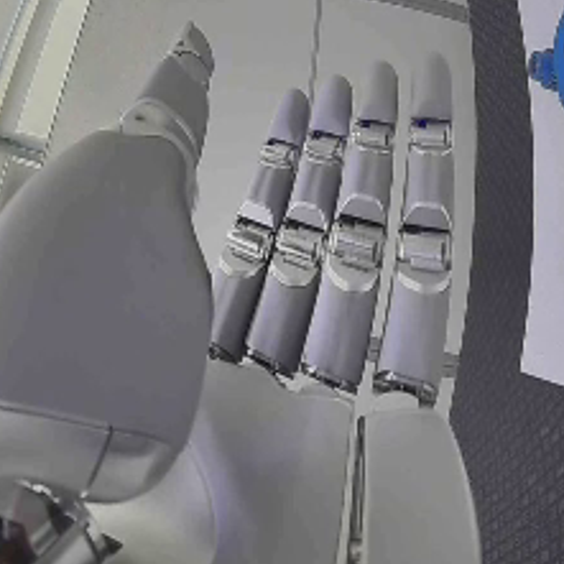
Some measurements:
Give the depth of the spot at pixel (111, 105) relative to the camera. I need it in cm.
Roughly 94.9 cm
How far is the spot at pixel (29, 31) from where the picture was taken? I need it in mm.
Roughly 1276 mm
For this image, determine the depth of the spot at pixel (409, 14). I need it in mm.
Roughly 924 mm
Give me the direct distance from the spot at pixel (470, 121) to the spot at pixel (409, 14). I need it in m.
Roughly 0.317 m
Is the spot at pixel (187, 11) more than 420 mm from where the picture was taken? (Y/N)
Y
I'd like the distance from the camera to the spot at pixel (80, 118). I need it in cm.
Roughly 95.6 cm
